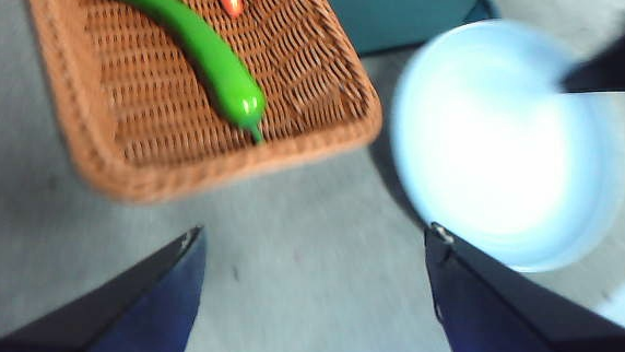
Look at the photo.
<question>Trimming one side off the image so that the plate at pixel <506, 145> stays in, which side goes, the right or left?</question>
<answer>left</answer>
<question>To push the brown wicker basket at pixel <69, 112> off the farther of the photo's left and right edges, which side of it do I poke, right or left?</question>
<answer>left</answer>
